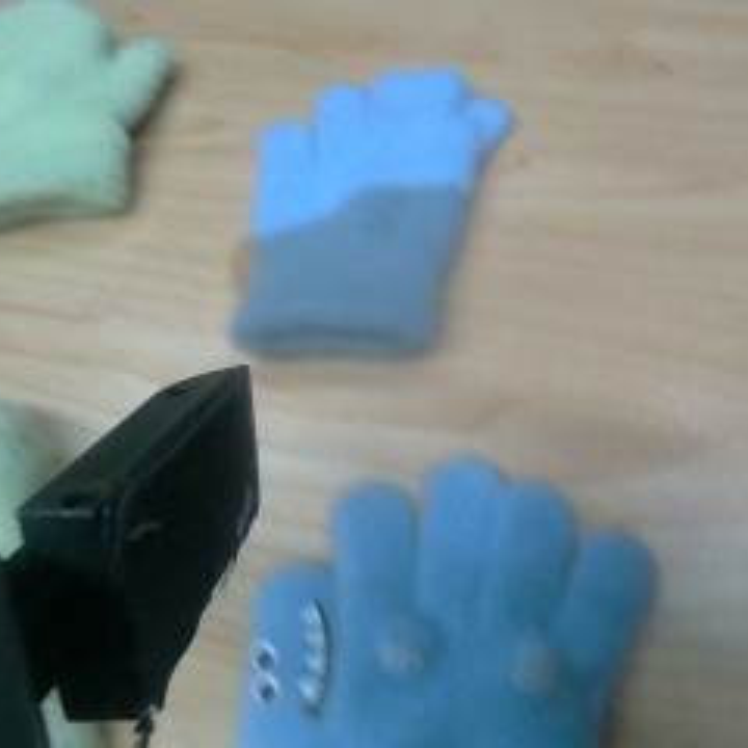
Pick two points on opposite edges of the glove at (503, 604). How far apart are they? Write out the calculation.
True span: about 8.8 cm
Opposite edges: (257, 604), (646, 604)
Span in the image = 646 - 257 = 389 px
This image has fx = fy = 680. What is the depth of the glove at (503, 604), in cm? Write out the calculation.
Distance = focal length * true span / span in the image = 680 * 8.8 / 389 = 15.4 cm
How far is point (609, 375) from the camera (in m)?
0.191
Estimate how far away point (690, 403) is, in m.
0.186
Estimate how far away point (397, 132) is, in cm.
23.5
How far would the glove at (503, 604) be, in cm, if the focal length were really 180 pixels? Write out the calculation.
Distance = focal length * true span / span in the image = 180 * 8.8 / 389 = 4.1 cm
